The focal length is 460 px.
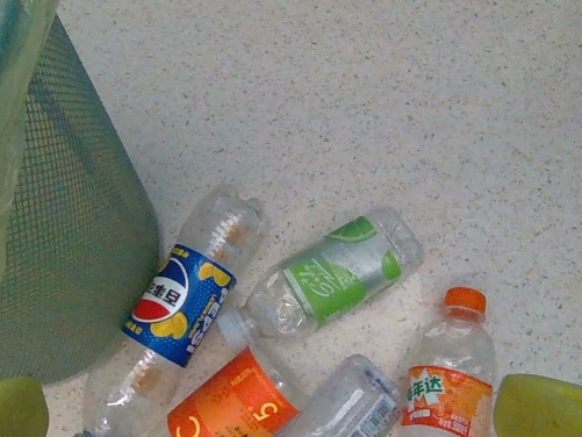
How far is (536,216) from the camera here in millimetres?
413

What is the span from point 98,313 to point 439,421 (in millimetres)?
233

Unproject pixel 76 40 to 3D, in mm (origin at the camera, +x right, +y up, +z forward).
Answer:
(-235, 195, 484)

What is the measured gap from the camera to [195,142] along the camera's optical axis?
1.435 feet

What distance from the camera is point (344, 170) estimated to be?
0.43 metres

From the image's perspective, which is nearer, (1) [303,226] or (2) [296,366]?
(2) [296,366]

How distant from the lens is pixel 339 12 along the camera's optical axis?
0.50 metres

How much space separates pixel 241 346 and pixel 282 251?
0.10m

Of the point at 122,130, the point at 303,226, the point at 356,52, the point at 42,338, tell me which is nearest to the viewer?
the point at 42,338

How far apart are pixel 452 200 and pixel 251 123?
0.657 ft

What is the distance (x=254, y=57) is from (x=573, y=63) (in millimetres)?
321

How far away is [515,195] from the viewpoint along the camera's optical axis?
420mm

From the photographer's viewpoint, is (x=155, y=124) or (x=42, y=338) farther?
(x=155, y=124)

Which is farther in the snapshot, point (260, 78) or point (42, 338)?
point (260, 78)

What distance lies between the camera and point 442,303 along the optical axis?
0.38m

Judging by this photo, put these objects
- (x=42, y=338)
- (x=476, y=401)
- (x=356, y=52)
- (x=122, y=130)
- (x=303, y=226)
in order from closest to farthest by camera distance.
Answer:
(x=42, y=338)
(x=476, y=401)
(x=303, y=226)
(x=122, y=130)
(x=356, y=52)

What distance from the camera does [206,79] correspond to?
46.4 centimetres

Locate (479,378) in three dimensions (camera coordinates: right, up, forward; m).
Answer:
(0.127, -0.109, 0.313)

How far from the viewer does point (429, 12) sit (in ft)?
1.64

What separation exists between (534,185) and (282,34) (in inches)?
11.40

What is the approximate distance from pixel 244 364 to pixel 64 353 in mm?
117

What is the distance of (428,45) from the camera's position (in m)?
0.48

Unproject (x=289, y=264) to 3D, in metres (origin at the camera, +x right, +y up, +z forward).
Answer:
(-0.001, -0.034, 0.337)
